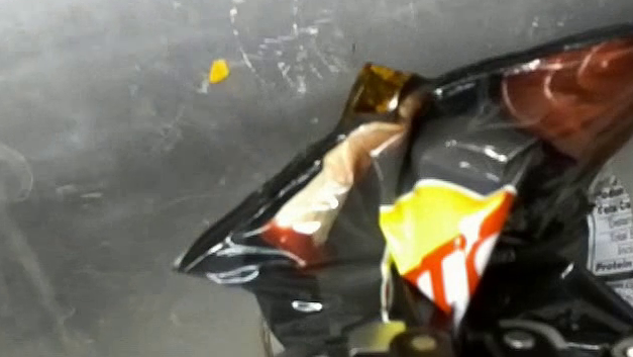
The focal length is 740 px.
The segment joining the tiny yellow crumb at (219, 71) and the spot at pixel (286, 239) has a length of 112 mm.
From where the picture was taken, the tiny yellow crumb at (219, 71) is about 254 mm away.
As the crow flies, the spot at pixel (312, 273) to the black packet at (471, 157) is 42 mm.
